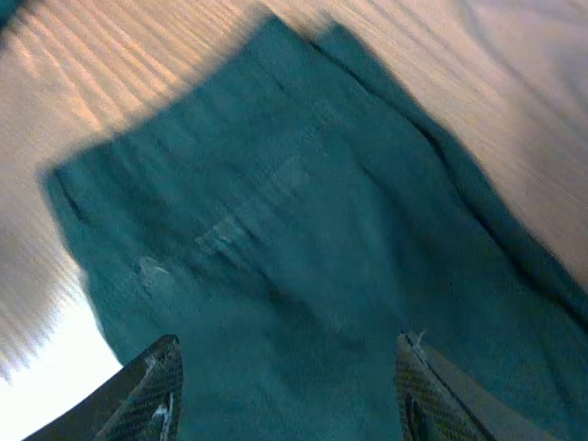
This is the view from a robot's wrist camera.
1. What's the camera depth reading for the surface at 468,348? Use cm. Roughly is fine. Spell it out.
twenty-four centimetres
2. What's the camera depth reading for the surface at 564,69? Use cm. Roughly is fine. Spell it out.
twenty-seven centimetres
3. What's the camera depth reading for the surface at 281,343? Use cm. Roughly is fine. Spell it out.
twenty-five centimetres
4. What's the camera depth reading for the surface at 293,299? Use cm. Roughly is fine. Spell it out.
twenty-five centimetres
